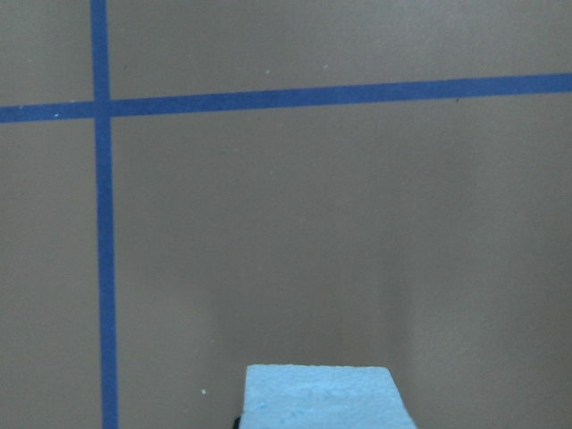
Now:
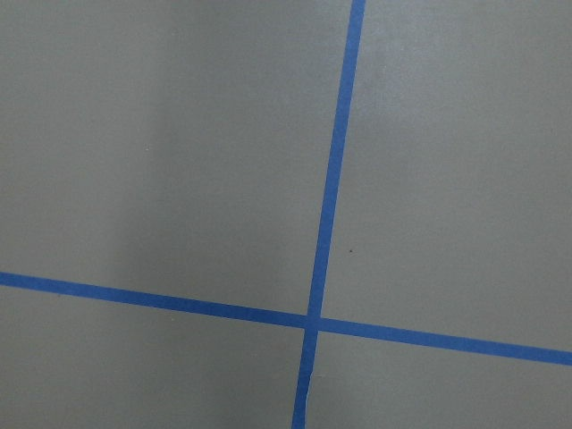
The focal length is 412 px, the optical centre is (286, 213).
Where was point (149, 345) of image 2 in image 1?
out of view
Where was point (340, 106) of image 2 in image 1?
out of view
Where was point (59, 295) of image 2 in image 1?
[458, 100]
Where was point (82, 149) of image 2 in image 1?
out of view
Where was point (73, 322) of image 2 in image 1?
[486, 134]
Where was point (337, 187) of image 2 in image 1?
out of view
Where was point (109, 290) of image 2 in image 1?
[532, 78]
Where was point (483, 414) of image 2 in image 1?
out of view
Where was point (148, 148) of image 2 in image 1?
out of view
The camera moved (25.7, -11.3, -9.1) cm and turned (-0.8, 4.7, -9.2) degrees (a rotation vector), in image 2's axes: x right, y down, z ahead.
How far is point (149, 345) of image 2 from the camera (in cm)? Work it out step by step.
Match in image 1: out of view, so can't triangulate
Depth ≈ 31.5 cm
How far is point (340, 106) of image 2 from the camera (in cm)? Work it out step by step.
Match in image 1: out of view, so can't triangulate
Depth ≈ 31.3 cm
